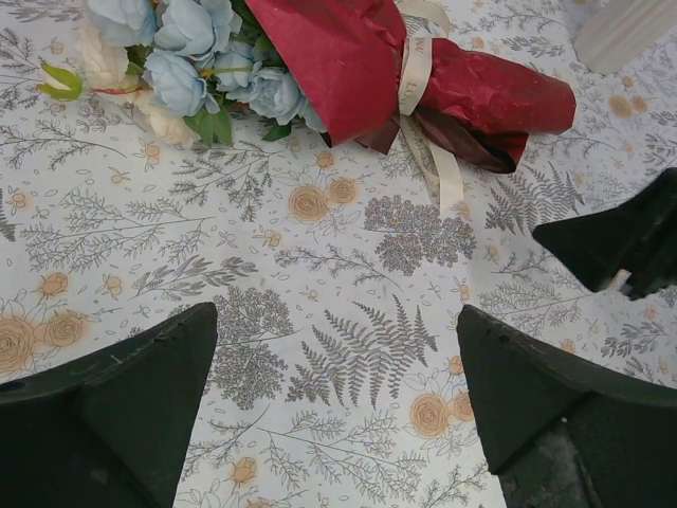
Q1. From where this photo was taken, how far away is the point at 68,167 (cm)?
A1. 36.8 centimetres

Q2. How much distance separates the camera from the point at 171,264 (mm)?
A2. 368 millimetres

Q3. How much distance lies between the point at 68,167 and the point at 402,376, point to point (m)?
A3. 0.362 metres

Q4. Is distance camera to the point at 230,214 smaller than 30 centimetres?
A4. nope

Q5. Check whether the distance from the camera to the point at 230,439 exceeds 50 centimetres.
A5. nope

